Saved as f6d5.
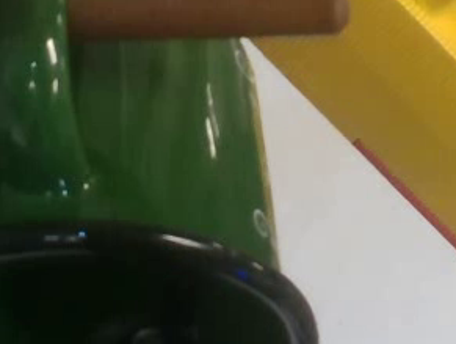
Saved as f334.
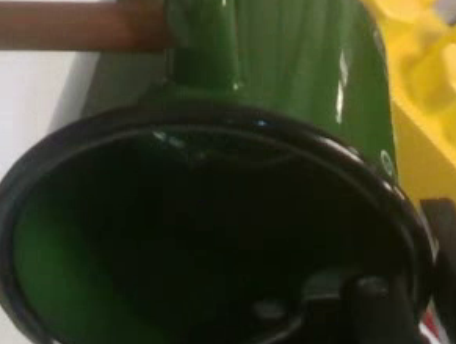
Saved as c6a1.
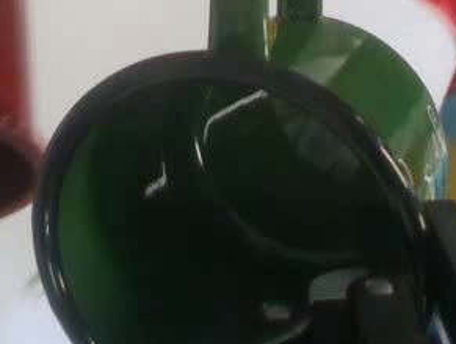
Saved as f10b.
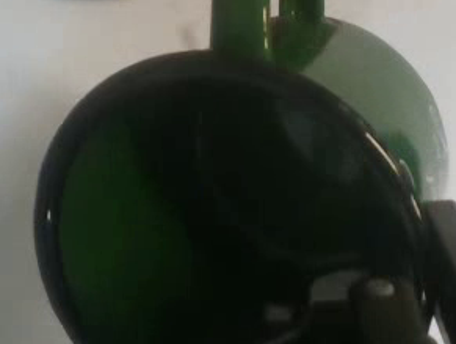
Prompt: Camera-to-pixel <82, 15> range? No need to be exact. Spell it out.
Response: four hundred twelve millimetres

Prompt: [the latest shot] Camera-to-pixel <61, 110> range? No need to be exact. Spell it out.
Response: four hundred six millimetres

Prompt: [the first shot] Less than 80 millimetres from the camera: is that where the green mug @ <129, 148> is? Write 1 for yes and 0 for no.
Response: 0

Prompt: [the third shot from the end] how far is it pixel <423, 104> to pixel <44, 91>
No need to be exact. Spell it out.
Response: four hundred fifty-two millimetres

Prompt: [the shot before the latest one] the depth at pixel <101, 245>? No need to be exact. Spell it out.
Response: two hundred nineteen millimetres

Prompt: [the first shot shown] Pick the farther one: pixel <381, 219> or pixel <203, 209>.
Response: pixel <381, 219>

